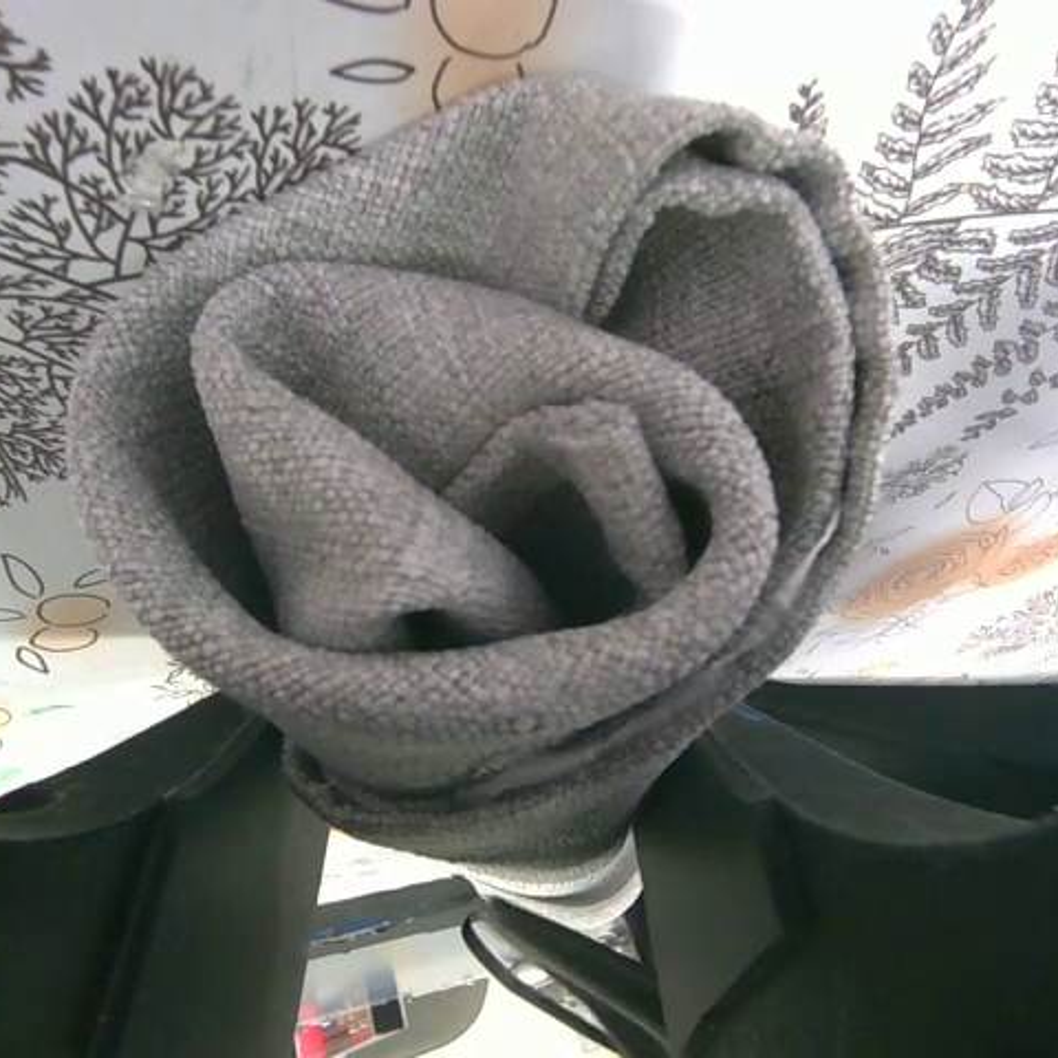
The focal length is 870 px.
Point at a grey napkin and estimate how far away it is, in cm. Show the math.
Location: (474, 457)
Edge pixels: (235, 697), (827, 153)
Apparent size = √((827 − 235)² + (697 − 153)²) = 804 px
Physical size ≈ 6.8 cm
Distance from the camera = focal length × physical size / apparent size = 870 × 6.8 / 804 = 7.4 cm
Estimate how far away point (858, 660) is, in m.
0.271
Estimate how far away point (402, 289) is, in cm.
7.3
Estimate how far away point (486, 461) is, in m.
0.076
